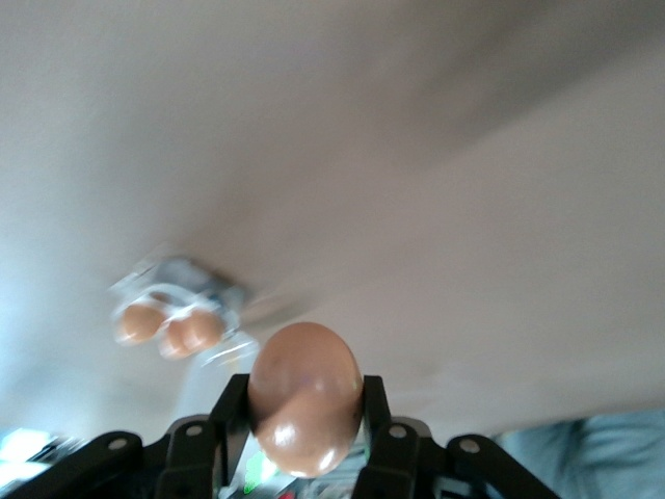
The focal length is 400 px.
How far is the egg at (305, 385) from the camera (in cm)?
13.6
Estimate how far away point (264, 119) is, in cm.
25.1
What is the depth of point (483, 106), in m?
0.23
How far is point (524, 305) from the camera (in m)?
0.40
